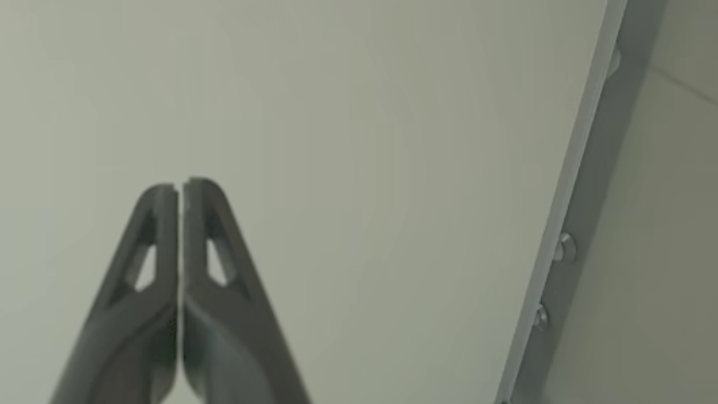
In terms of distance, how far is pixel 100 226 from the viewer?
2.276ft

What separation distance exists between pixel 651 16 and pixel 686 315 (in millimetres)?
317

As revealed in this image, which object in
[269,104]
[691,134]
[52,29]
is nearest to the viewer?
[52,29]

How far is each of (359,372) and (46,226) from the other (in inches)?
17.70

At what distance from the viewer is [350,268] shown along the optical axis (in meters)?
0.819

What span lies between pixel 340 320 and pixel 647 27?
47.7cm

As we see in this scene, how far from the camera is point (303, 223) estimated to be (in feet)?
2.522

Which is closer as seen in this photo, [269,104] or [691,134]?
[269,104]

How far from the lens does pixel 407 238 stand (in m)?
0.819

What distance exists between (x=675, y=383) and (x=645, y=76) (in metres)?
0.327

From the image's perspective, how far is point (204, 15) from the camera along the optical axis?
0.616 meters

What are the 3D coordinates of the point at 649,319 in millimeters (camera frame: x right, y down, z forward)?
(307, 126, 840)

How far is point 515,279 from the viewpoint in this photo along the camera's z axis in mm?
897

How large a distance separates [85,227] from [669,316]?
632 mm

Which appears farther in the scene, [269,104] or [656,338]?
[656,338]

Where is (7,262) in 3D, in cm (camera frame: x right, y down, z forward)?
(-38.8, 7.4, 68.2)

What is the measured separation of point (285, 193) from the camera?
74.2 cm

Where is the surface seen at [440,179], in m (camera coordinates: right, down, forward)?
(0.086, -0.027, 0.789)

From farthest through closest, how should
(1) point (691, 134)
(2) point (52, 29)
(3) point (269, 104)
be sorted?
(1) point (691, 134) → (3) point (269, 104) → (2) point (52, 29)

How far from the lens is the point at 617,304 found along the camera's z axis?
34.96 inches

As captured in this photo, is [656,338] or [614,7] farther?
[656,338]

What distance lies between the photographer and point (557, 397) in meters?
1.019

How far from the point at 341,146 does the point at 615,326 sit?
1.330 feet
